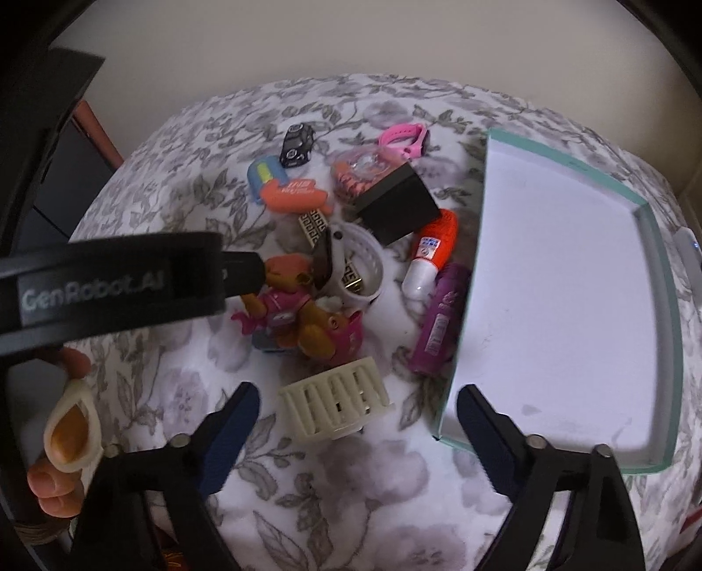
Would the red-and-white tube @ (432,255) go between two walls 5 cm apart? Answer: Yes.
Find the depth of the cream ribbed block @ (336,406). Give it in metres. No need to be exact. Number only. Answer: 0.12
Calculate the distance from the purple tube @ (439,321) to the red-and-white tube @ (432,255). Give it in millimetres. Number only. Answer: 45
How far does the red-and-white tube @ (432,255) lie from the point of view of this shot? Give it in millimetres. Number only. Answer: 177
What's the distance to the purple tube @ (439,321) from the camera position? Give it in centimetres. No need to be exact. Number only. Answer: 17
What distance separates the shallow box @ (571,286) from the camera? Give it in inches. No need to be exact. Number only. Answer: 7
